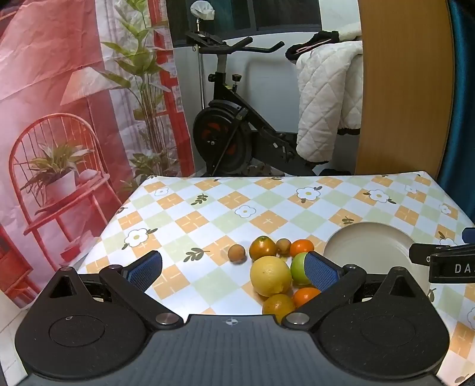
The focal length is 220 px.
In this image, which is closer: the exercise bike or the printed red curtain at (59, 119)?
The printed red curtain
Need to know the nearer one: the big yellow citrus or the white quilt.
The big yellow citrus
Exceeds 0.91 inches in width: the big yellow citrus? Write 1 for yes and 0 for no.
1
